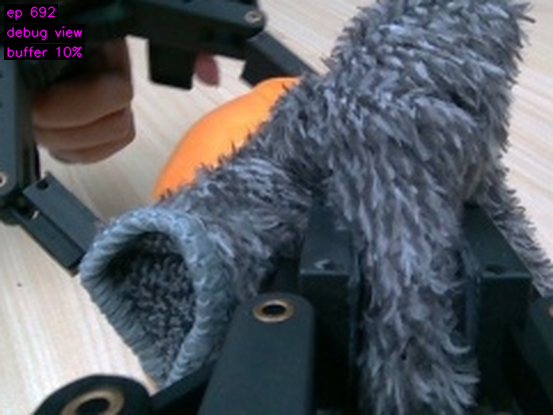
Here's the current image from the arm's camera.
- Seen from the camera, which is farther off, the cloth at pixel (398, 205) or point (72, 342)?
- Point (72, 342).
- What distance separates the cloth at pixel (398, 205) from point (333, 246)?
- About 12 mm.
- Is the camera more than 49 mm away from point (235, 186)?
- Yes.
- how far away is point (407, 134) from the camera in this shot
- About 79 mm.
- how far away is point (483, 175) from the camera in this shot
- About 86 mm.
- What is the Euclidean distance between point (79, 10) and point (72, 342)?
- About 147 mm.
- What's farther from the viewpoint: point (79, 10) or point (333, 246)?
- Point (79, 10).
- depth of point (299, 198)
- About 92 mm.
